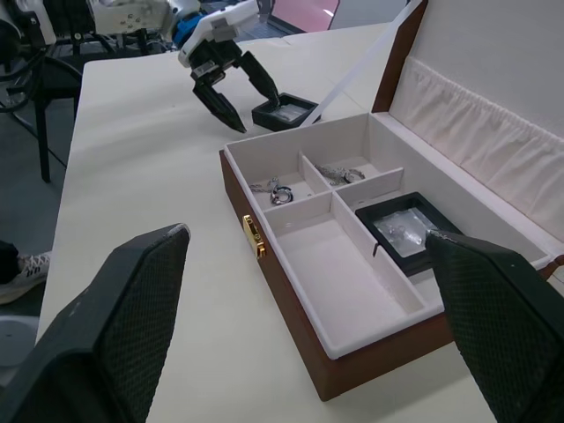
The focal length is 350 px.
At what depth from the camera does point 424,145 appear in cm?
32.8

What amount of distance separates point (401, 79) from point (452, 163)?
108mm

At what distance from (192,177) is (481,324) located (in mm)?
344

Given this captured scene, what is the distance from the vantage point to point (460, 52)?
0.292 m

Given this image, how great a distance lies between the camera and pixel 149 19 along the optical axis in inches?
15.68

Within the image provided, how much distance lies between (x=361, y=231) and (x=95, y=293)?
0.244 metres

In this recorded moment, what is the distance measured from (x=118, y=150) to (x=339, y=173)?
27.4 centimetres

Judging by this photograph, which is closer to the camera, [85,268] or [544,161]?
[544,161]

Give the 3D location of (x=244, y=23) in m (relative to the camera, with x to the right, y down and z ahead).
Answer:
(-0.041, -0.199, 0.364)

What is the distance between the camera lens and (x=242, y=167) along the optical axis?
1.125 ft

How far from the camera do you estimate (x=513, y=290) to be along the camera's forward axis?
0.217 feet

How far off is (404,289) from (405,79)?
217 millimetres

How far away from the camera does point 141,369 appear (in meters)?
0.068

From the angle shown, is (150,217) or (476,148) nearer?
(476,148)

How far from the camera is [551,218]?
0.240 meters

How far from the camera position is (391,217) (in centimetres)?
31.4

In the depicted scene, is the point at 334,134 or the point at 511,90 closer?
the point at 511,90

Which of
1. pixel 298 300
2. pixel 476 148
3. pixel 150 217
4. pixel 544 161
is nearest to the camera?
pixel 298 300

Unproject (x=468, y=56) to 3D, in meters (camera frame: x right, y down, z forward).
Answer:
(0.155, -0.128, 0.285)

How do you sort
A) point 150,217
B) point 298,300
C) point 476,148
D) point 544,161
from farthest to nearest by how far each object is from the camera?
point 150,217 > point 476,148 > point 544,161 > point 298,300

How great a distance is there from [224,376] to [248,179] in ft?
0.618

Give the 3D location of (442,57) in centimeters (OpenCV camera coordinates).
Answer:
(14.4, -13.8, 30.8)

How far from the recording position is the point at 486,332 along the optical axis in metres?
0.074
